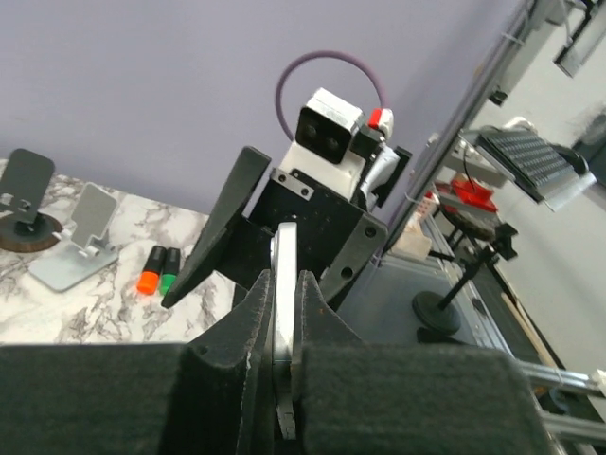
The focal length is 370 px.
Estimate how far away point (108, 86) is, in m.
0.663
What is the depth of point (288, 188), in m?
0.274
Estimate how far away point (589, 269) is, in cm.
214.8
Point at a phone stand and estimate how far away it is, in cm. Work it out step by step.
Location: (87, 253)
Endpoints: (54, 290), (115, 200)
Size in pixels = √((115 - 54)² + (290 - 200)²) = 109 px
Physical size ≈ 15.4 cm
Depth = focal length × physical size / size in pixels = 370 × 15.4 / 109 = 52.3 cm
